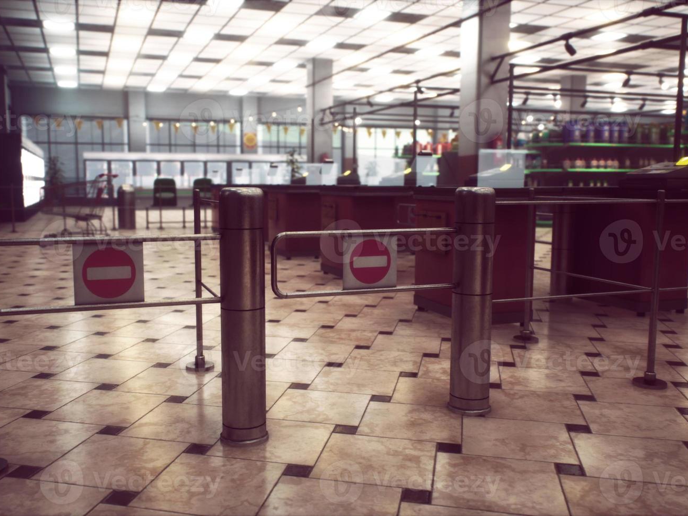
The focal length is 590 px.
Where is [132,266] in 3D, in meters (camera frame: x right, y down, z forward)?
(-0.67, 0.03, 1.85)

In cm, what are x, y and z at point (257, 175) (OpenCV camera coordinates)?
(-307, -292, 2089)

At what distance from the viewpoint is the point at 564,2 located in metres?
9.24

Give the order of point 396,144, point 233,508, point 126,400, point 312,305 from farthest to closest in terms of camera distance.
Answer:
point 396,144, point 312,305, point 126,400, point 233,508

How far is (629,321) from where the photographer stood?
406 cm

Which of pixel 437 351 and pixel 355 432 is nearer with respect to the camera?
pixel 355 432

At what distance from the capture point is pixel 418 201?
13.9 ft

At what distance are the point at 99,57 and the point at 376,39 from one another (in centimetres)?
653

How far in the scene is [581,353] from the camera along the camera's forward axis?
10.8 feet

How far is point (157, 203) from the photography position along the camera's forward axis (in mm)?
11352

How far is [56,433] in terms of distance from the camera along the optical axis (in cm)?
211

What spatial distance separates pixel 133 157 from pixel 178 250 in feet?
39.9

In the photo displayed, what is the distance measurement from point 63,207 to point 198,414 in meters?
5.64

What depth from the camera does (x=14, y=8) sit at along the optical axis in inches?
371

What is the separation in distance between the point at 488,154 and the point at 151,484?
7.77 m

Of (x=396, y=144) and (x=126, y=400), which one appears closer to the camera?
(x=126, y=400)

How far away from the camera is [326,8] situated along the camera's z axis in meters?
9.56

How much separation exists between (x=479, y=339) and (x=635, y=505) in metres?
0.75

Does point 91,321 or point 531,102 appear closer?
point 91,321

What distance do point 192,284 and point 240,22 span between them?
6.66 meters

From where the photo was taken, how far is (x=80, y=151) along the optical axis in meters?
20.0

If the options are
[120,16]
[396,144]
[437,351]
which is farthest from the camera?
[396,144]

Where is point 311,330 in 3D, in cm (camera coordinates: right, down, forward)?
(-21, 46, 371)
